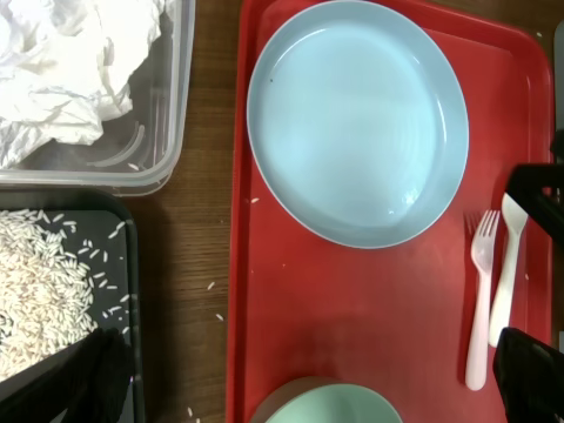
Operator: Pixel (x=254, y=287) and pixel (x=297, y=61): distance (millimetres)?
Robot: 167 mm
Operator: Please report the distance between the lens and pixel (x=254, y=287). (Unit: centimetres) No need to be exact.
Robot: 27 cm
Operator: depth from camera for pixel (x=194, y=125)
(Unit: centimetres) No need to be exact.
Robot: 27 cm
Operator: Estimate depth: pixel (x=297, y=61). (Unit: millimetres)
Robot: 280 mm
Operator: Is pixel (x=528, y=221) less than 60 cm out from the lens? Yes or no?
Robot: yes
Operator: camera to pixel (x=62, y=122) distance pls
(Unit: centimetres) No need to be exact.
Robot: 22 cm
